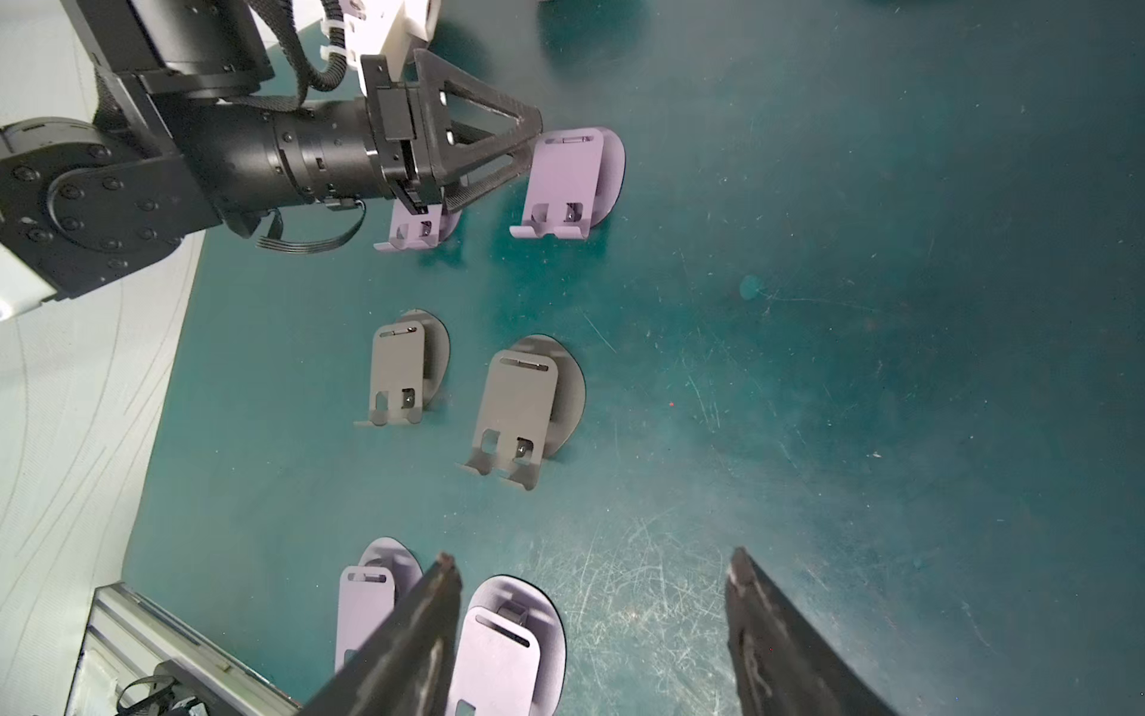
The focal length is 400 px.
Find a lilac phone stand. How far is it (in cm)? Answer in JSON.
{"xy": [578, 157], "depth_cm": 30.6}
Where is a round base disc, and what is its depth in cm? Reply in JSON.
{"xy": [538, 344], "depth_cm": 30.9}
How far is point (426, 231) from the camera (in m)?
0.369
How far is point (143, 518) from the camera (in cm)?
52.5
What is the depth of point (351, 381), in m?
0.395
